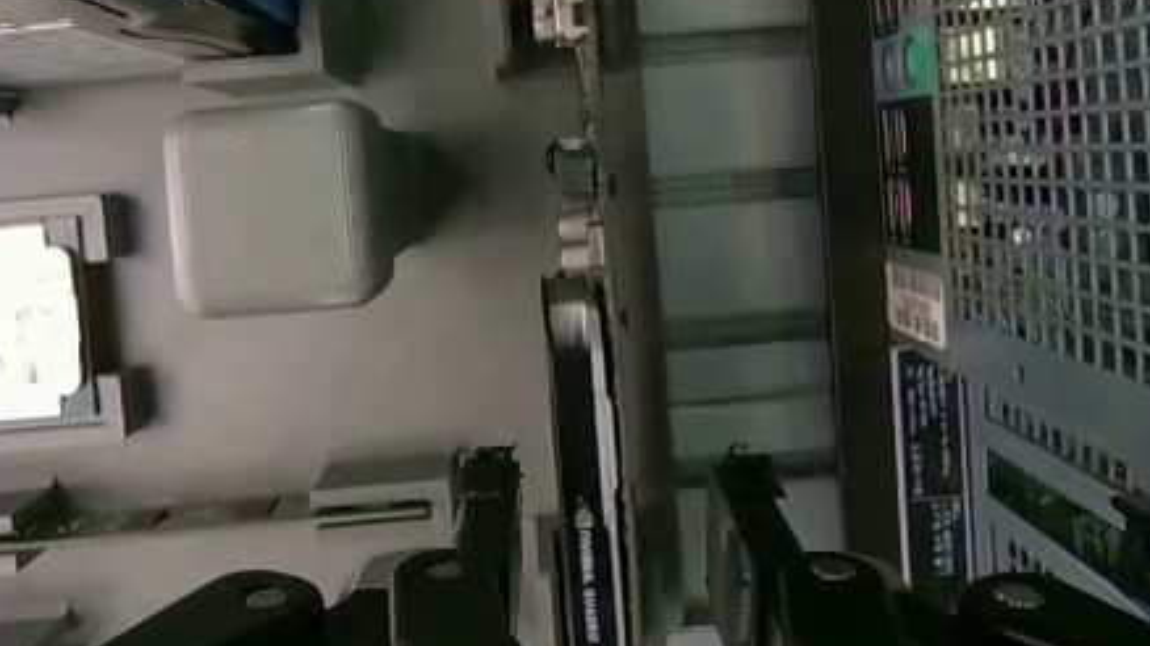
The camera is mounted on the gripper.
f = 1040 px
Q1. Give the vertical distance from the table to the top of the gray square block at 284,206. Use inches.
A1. 5.5

